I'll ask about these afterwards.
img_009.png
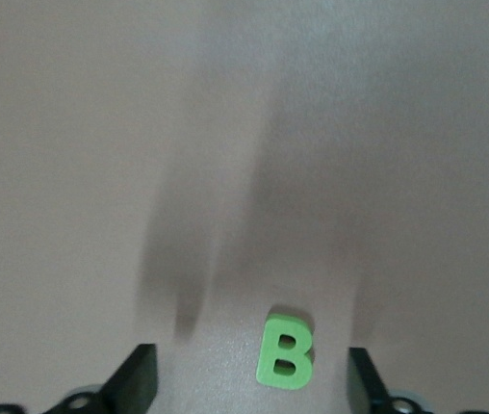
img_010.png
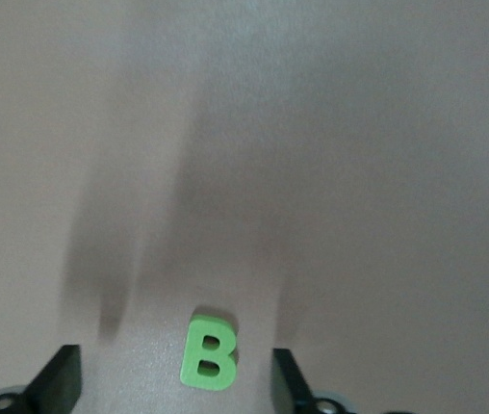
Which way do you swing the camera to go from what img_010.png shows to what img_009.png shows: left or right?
left
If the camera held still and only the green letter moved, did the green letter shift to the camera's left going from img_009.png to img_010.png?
yes
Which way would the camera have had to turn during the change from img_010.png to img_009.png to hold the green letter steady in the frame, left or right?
right
